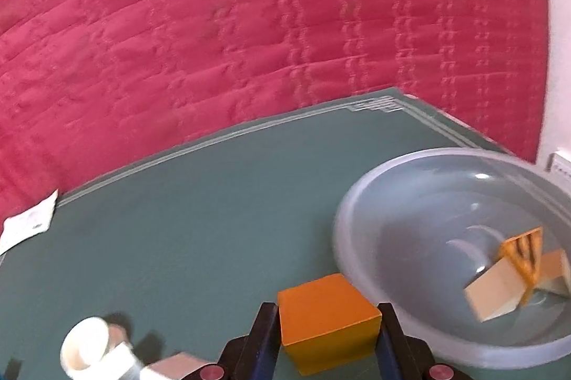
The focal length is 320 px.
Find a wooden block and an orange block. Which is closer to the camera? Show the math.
Wooden block: at (495, 293), depth ≈ 19.3 cm
Orange block: at (328, 323), depth ≈ 9.9 cm
Depths: 9.9 < 19.3
Answer: orange block
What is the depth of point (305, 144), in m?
0.412
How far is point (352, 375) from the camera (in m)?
0.180
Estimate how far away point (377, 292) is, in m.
0.184
